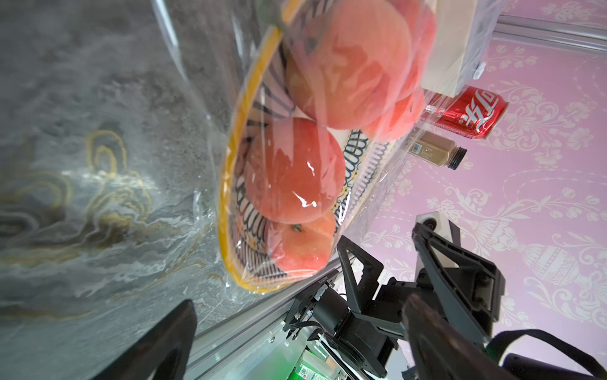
**Question:** Q: lateral offset of the red can from the end effector's fingertips. Tell me briefly.
**Answer:** Approximately 247 mm to the right.

**Question:** Need depth of the red can from the camera. Tell me briefly.
**Answer:** About 313 mm.

**Question:** In this camera frame, is the red can above or below where the gripper is pointing, i.e. should it move up or down? Tell me briefly.
**Answer:** Up.

